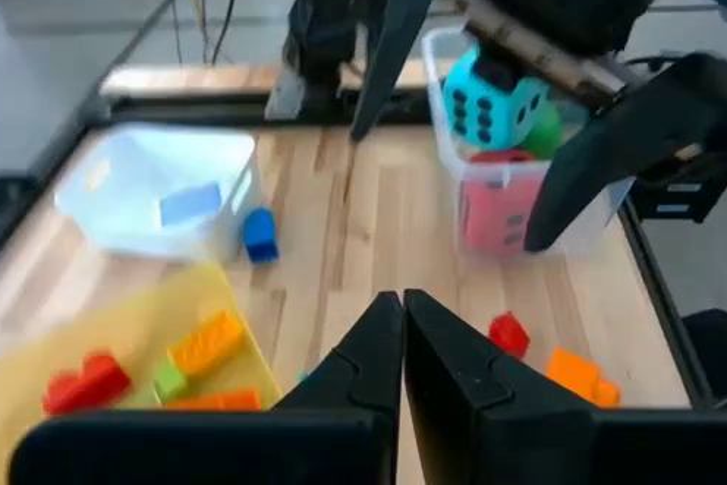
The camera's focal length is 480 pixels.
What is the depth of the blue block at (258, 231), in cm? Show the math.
Actual size ≈ 6.2 cm
Edge pixels: (257, 209), (261, 263)
Size in the image = sqrt((261 - 257)^2 + (263 - 209)^2) = 54 px
Depth = focal length * actual size / size in the image = 480 * 6.2 / 54 = 55.1 cm
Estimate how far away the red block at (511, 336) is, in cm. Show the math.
Actual size ≈ 3.8 cm
Edge pixels: (494, 319), (526, 351)
Size in the image = sqrt((526 - 494)^2 + (351 - 319)^2) = 45 px
Depth = focal length * actual size / size in the image = 480 * 3.8 / 45 = 40.5 cm
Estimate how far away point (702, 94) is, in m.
0.17
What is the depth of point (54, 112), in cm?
245.7
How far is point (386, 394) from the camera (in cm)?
6.1
